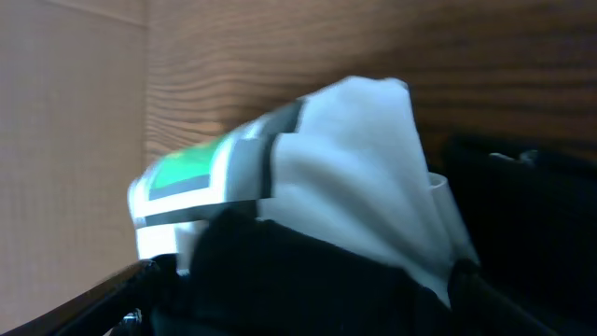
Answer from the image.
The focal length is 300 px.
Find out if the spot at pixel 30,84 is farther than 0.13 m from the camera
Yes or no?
yes
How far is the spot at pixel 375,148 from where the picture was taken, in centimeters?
about 9.5 cm
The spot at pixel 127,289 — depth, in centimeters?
about 7.8 cm
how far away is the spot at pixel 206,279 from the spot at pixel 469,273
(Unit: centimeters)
about 7.7 cm
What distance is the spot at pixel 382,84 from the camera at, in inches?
about 3.8 in
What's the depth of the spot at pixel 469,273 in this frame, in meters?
about 0.083 m
